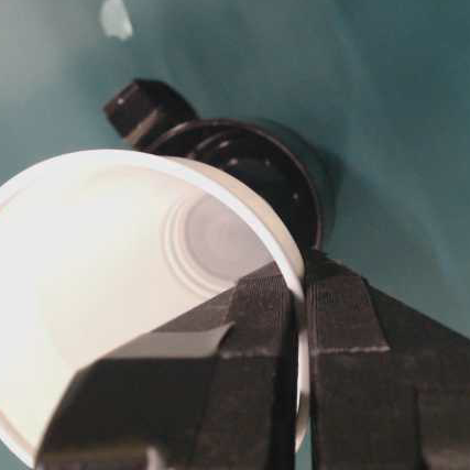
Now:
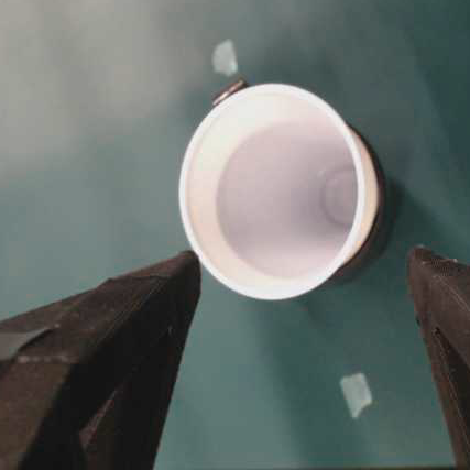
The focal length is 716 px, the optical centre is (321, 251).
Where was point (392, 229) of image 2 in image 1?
[334, 206]
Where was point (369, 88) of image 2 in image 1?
[291, 44]
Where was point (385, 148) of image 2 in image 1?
[317, 114]
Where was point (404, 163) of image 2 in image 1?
[340, 131]
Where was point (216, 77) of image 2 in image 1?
[108, 41]
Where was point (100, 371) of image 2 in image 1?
on the gripper
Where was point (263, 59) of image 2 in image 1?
[162, 16]
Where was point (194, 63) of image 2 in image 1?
[80, 26]
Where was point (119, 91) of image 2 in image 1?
out of view
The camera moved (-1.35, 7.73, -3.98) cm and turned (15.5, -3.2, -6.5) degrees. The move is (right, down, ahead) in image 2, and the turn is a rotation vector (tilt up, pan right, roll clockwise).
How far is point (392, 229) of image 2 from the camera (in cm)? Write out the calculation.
Match in image 1: (334, 206)
Lens distortion: small
Corrected for the turn = (334, 206) rotated by (-15.5, 3.2, 6.5) degrees = (369, 406)
Parallax in y = 406 − 229 = 177 px
Pixels from centre = 406 − 251 = 155 px
Depth = (focal length × move down − pixels from centre × move ahead) ÷ parallax = (716 × 7.73 − 155 × (-3.98)) ÷ 177 = (5534.68 − (-616.9)) ÷ 177 = 6151.58 ÷ 177 = 34.8 cm
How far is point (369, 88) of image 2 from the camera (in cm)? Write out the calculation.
Match in image 1: (291, 44)
Lens distortion: small
Corrected for the turn = (291, 44) rotated by (-15.5, 3.2, 6.5) degrees = (343, 243)
Parallax in y = 243 − 88 = 155 px
Pixels from centre = 243 − 251 = -8 px
Depth = (focal length × move down − pixels from centre × move ahead) ÷ parallax = (716 × 7.73 − (-8) × (-3.98)) ÷ 155 = (5534.68 − 31.84) ÷ 155 = 5502.84 ÷ 155 = 35.5 cm
